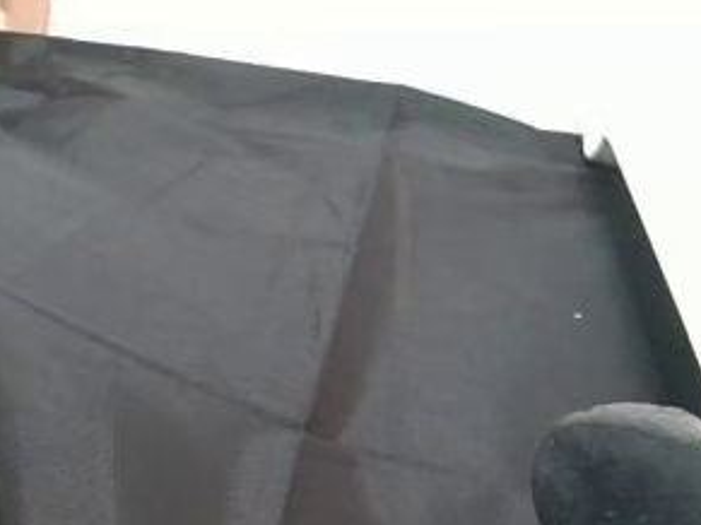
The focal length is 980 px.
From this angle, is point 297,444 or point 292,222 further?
point 292,222

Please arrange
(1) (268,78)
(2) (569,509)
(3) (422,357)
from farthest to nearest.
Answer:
(1) (268,78), (3) (422,357), (2) (569,509)

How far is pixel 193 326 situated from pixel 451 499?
84 millimetres

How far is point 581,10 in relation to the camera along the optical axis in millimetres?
526

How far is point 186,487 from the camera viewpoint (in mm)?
186

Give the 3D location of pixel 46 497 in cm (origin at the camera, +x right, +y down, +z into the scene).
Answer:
(-5.6, 4.3, 17.2)

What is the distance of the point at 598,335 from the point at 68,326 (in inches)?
6.06

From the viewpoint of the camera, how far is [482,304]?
30.5cm

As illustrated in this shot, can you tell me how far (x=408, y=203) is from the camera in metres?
0.382

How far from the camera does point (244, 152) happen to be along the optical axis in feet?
1.322

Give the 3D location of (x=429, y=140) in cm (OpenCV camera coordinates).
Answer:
(3.4, -5.6, 47.0)

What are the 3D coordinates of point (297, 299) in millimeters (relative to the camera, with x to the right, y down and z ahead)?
(-16, 10, 280)

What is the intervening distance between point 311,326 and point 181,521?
0.318ft

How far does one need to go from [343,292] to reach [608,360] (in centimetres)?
7.6

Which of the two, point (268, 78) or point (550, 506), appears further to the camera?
point (268, 78)

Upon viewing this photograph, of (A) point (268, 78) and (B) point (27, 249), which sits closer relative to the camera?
(B) point (27, 249)

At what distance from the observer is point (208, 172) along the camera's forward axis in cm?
37.1

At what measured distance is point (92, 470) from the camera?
0.183m

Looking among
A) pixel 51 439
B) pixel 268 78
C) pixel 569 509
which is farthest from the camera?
pixel 268 78

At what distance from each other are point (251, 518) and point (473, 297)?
14.4 cm

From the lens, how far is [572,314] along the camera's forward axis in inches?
12.19

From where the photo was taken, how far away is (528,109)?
54.0 cm

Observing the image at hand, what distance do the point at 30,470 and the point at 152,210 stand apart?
15.6 cm
